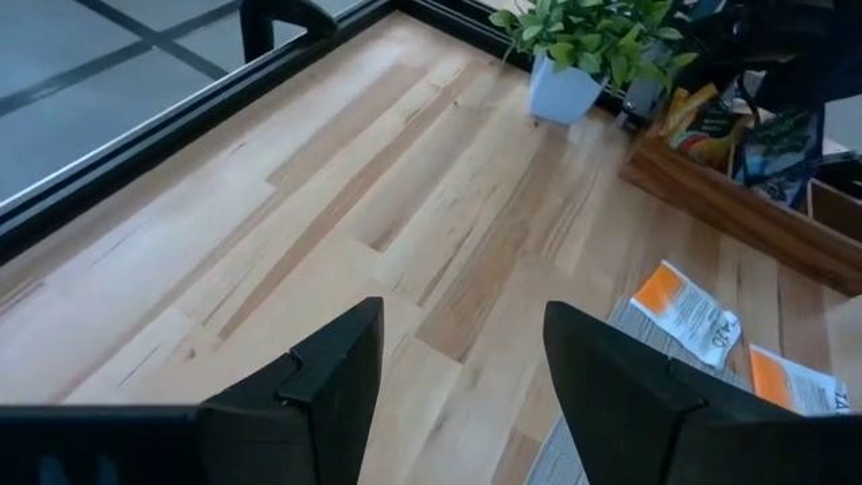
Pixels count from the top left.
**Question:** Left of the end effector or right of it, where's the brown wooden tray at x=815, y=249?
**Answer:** right

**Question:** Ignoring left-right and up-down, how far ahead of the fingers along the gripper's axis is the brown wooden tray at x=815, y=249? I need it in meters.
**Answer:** 0.271

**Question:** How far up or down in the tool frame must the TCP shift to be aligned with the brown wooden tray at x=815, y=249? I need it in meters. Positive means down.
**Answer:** 0.081

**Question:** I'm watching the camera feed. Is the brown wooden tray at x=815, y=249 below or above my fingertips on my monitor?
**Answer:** above

